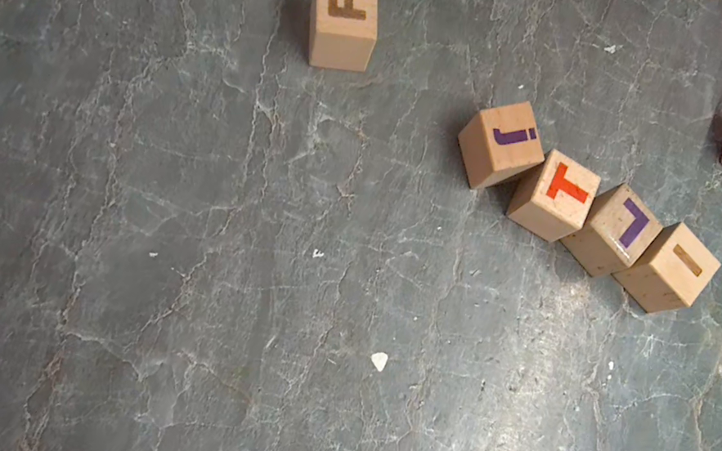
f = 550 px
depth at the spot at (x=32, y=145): 262 millimetres.
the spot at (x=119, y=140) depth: 271 millimetres.
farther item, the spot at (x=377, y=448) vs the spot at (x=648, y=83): The spot at (x=648, y=83).
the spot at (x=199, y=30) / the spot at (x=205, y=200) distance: 83 millimetres.
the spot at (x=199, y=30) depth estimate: 293 millimetres.
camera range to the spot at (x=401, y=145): 302 millimetres.
